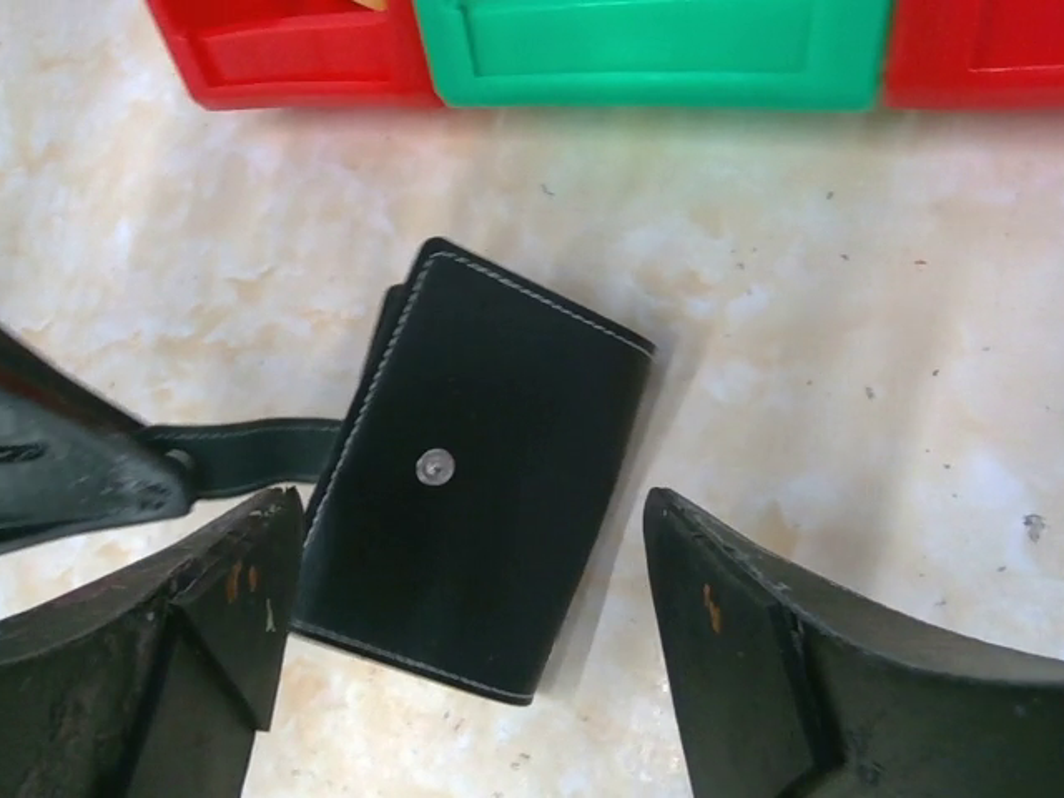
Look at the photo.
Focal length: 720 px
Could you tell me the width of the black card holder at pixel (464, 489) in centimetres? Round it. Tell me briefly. Something like 7 centimetres.
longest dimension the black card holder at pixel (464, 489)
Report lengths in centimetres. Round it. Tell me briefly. 10 centimetres or so.
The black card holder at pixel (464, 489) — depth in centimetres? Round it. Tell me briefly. 18 centimetres, roughly.
